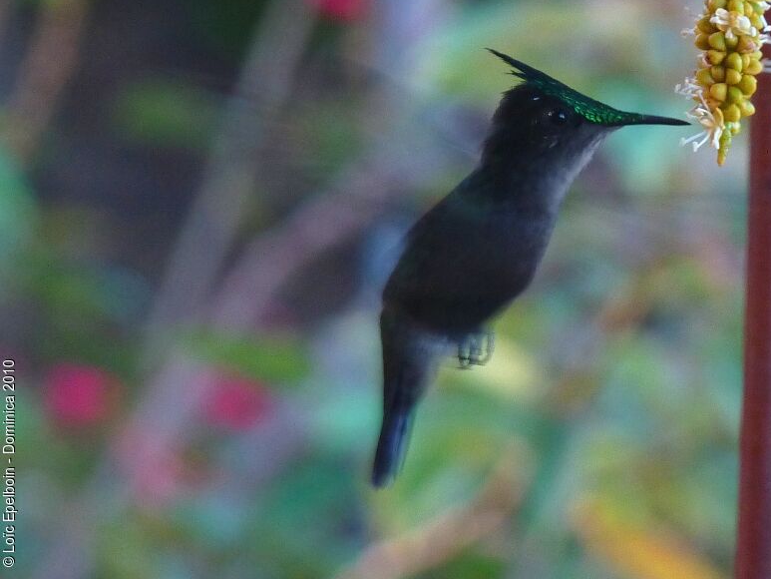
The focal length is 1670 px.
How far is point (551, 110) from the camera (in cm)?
27.1
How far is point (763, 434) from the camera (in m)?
0.255
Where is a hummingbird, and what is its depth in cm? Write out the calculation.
Position in the image: (482, 243)
Edge pixels: (372, 479), (575, 90)
Apparent span = √((575 - 372)² + (479 - 90)²) = 439 px
Real span ≈ 7.7 cm
Distance = focal length × real span / apparent span = 1670 × 7.7 / 439 = 29.3 cm
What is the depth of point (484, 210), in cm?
29.3
